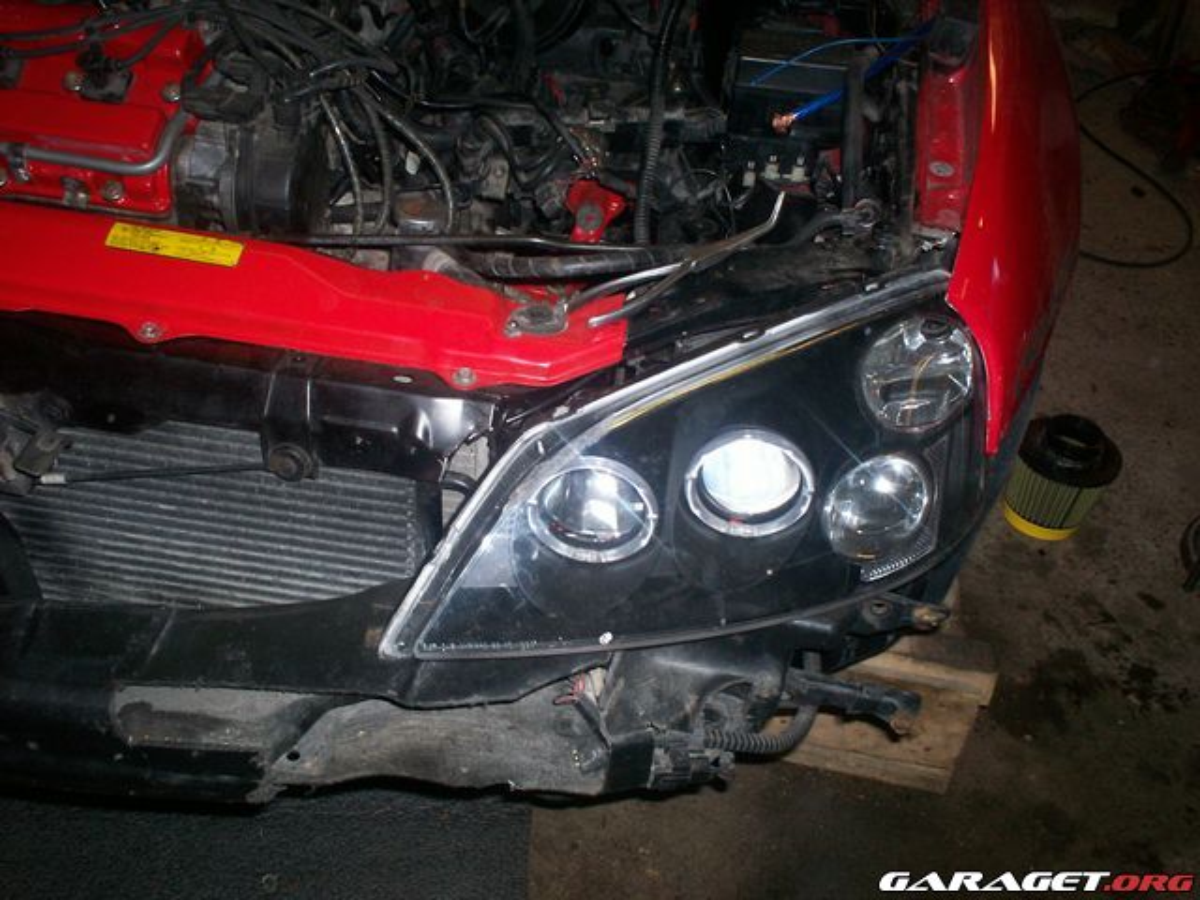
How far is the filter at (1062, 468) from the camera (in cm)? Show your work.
Edges: (1088, 418), (1035, 539)
Real size: about 19.2 cm
Apparent size = sqrt((1088 - 1035)^2 + (539 - 418)^2) = 132 px
Focal length: about 1250 px
Distance from the camera = focal length * real size / apparent size = 1250 * 19.2 / 132 = 181.8 cm
